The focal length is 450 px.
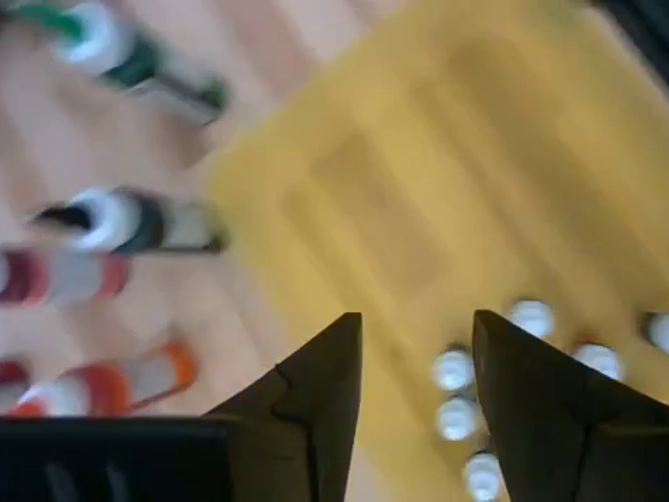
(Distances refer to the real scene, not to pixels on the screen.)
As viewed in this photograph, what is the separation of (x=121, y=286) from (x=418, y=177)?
22.1 centimetres

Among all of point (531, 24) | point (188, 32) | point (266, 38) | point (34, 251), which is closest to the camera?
point (531, 24)

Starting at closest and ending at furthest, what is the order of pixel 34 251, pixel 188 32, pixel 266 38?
pixel 34 251 < pixel 266 38 < pixel 188 32

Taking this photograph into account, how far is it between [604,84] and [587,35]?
0.092ft

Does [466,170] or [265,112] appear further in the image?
[265,112]

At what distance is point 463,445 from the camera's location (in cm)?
24.8

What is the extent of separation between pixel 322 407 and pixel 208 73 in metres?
0.274

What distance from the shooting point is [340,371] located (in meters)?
0.077

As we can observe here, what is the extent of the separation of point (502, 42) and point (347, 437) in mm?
235

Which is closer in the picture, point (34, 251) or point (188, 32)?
point (34, 251)

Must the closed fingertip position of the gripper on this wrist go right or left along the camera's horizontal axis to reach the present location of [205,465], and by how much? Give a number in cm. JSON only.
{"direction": "left", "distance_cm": 3.2}

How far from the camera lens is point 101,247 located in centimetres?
22.5

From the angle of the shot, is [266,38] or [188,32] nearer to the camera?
[266,38]

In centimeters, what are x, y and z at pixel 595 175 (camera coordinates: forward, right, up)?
(22.5, 13.8, 4.0)

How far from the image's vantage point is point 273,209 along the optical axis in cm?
29.2

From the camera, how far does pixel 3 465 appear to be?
1.52 inches

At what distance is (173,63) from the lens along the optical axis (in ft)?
0.841

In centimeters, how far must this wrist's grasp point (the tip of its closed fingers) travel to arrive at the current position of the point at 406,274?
15.5

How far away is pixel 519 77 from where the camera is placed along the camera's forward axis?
23.9 centimetres

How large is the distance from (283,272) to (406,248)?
0.080 meters

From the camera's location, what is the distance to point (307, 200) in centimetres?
28.4

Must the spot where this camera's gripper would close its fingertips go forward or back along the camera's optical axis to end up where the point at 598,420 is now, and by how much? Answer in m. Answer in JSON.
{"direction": "back", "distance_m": 0.052}

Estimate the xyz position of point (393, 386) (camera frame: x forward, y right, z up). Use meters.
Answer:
(0.263, 0.035, -0.080)

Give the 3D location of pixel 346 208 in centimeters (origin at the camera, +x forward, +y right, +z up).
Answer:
(27.5, 0.8, 2.6)

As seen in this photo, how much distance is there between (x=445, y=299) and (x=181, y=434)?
229 millimetres

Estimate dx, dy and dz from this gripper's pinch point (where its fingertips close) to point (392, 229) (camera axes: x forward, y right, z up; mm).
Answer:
(157, 13, 33)

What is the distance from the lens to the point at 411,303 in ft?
0.851
